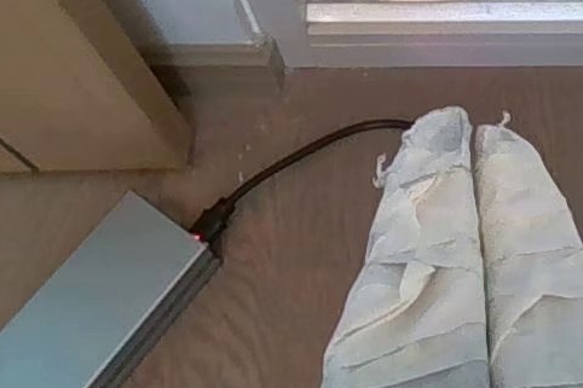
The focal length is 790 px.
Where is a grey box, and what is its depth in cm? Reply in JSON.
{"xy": [52, 369], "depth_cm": 65.8}
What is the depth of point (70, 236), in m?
0.777
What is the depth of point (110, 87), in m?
0.627
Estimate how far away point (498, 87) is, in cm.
80.8
